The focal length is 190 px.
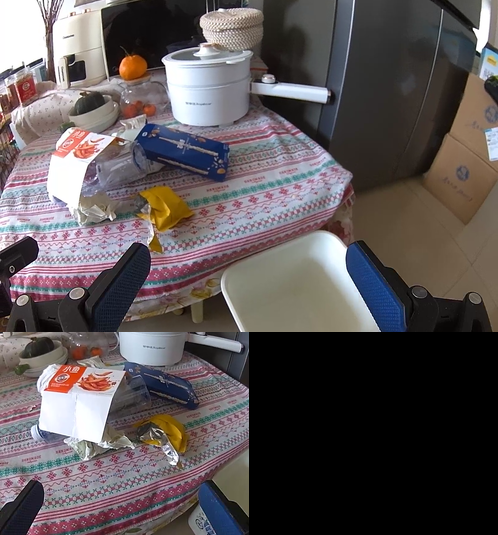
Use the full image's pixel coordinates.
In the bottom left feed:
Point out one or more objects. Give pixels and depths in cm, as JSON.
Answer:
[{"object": "yellow foil wrapper", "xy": [167, 430], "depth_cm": 31.6}, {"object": "table", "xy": [98, 484], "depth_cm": 28.0}, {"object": "orange-and-white snack carton", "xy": [80, 400], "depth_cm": 26.1}, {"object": "white electric pot", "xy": [149, 336], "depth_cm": 45.0}]

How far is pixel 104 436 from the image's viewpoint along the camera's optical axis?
0.869 feet

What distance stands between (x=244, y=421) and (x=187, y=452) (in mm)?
183

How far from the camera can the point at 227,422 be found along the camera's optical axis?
376 mm

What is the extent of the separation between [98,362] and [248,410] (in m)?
0.431

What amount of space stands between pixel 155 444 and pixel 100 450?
97 millimetres

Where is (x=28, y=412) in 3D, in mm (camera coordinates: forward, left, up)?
(398, 230, 49)

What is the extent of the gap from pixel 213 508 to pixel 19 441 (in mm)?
363

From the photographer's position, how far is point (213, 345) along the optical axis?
507mm

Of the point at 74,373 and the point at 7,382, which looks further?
the point at 7,382

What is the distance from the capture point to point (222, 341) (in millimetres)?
490

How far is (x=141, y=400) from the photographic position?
1.039 feet

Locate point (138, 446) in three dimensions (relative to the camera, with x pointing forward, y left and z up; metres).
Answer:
(0.335, -0.025, -0.024)

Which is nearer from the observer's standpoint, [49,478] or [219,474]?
[49,478]

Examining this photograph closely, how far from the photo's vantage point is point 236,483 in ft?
1.609

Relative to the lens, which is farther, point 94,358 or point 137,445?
point 94,358

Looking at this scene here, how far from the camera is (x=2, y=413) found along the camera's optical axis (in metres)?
0.396

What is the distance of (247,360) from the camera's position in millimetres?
510
